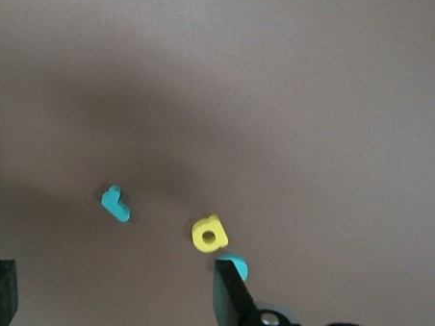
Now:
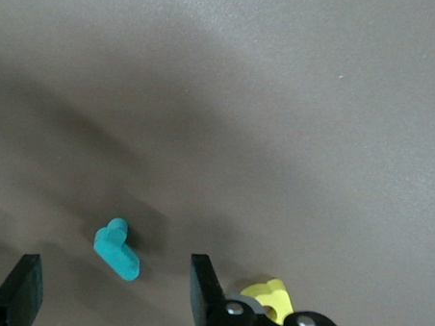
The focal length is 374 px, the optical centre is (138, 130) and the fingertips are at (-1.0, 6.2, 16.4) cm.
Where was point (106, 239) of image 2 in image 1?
[108, 198]
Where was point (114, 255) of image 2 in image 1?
[113, 207]
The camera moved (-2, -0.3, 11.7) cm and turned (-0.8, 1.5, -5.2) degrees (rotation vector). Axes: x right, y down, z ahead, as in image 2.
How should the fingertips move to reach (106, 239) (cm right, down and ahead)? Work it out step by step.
In image 1: (108, 198)
Lens distortion: small
Corrected for the turn = (108, 198) rotated by (0.8, -1.5, 5.2) degrees = (92, 189)
Shift in y = 189 - 239 = -50 px
Pixels from centre = 189 - 130 = 59 px
Depth = (focal length * move down - pixels from centre * move ahead) / shift = (374 * (-0.3) - 59 * 11.7) / (-50) = (-112.2 - 690.3) / (-50) = -802.5 / (-50) = 16.1 cm
Right of the camera = (x - centre x) * depth / focal length = (106 - 138) * 16.1 / 374 = -1.4 cm
Down from the camera = (y - centre y) * depth / focal length = (239 - 130) * 16.1 / 374 = 4.7 cm
From the fingertips = (right, down, depth) - fingertips = (-1.4, 4.7, 16.1) - (-1.0, 6.2, 16.4) = (-0.4, -1.5, -0.3) cm
Between the fingers? maybe
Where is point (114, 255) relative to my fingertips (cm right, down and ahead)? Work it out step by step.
In image 1: (113, 207)
Lens distortion: small
Corrected for the turn = (113, 207) rotated by (0.8, -1.5, 5.2) degrees = (97, 199)
Shift in y = 199 - 255 = -56 px
Pixels from centre = 199 - 130 = 69 px
Depth = (focal length * move down - pixels from centre * move ahead) / shift = (374 * (-0.3) - 69 * 11.7) / (-56) = (-112.2 - 807.3) / (-56) = -919.5 / (-56) = 16.4 cm
Right of the camera = (x - centre x) * depth / focal length = (114 - 138) * 16.4 / 374 = -1.1 cm
Down from the camera = (y - centre y) * depth / focal length = (255 - 130) * 16.4 / 374 = 5.5 cm
From the fingertips = (right, down, depth) - fingertips = (-1.1, 5.5, 16.4) - (-1.0, 6.2, 16.4) = (-0.1, -0.7, 0.0) cm
Between the fingers? yes
